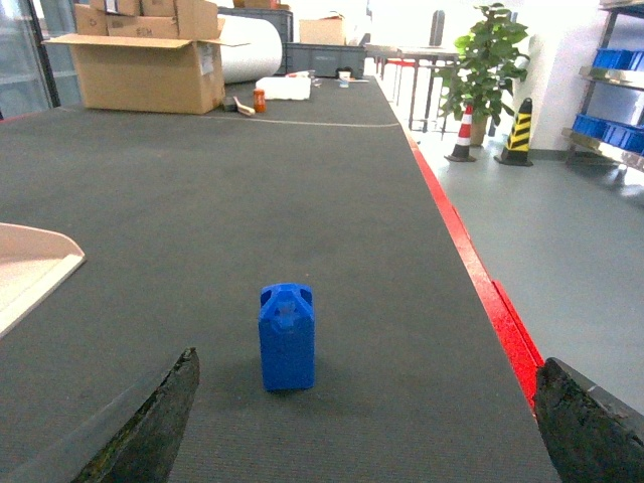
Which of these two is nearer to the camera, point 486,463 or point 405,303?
point 486,463

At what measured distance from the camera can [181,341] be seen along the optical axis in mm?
418

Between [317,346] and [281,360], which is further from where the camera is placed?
[317,346]

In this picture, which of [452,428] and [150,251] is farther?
[150,251]

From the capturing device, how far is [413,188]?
889mm

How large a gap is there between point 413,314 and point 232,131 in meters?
1.010

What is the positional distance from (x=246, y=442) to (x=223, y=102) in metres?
1.521

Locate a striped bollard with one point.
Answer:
(518, 125)

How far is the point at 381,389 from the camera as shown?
368mm

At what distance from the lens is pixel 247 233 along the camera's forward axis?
660 mm

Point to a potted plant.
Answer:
(487, 60)

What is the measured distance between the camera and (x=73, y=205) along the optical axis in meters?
0.733

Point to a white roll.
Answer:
(258, 50)

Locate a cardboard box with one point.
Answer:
(146, 71)

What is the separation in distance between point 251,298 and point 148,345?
127mm

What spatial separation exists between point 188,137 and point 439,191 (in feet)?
2.485

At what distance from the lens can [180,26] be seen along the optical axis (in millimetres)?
1368

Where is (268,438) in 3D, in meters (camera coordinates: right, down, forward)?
(-0.050, 0.151, 0.321)

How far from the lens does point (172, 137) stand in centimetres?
118.4

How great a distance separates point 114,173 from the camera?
89.2 centimetres

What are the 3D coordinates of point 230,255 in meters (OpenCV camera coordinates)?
(-0.148, 0.008, 0.593)
